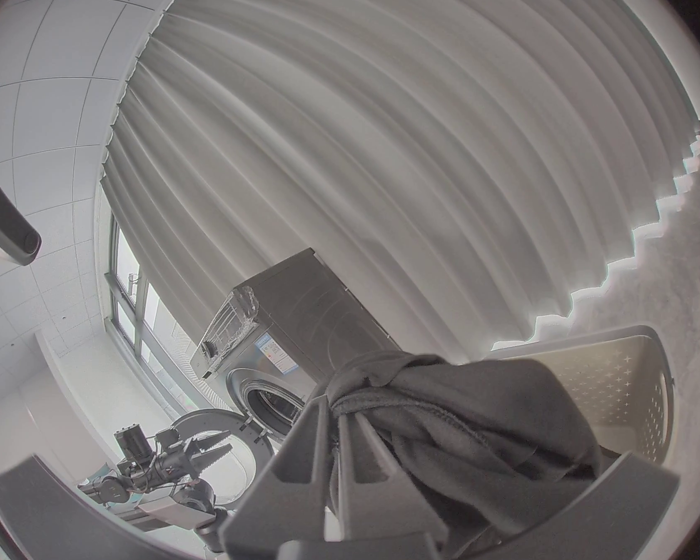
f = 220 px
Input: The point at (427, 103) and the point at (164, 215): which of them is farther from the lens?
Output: The point at (164, 215)
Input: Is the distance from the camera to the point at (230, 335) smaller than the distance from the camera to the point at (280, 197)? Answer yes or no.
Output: Yes
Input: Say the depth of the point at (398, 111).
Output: 60.3 centimeters
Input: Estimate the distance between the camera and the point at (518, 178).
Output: 56.7 centimeters
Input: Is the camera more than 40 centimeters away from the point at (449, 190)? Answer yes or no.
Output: Yes
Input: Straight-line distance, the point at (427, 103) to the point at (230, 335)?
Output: 87.4 centimeters
